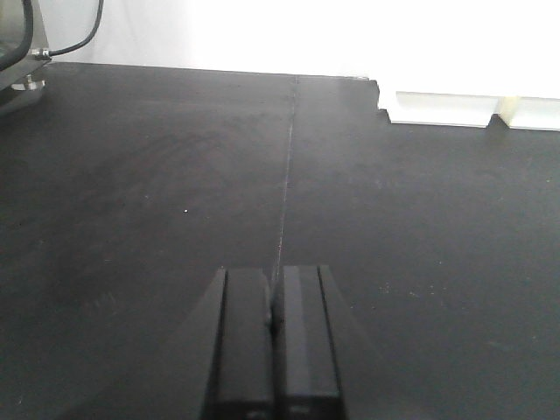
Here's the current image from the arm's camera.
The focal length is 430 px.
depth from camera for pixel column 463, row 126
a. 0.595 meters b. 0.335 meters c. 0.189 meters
a.
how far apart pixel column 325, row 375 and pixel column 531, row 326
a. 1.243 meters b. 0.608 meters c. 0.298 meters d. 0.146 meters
c.
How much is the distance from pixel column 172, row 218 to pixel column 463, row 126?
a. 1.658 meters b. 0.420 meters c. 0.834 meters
b.
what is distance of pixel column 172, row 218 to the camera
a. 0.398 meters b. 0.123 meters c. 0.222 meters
a.
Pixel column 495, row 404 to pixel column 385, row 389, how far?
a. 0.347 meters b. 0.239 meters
b.
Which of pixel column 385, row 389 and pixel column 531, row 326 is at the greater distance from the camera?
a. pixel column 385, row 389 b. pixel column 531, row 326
b.
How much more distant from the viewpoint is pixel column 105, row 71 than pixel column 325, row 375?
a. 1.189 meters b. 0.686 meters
b.
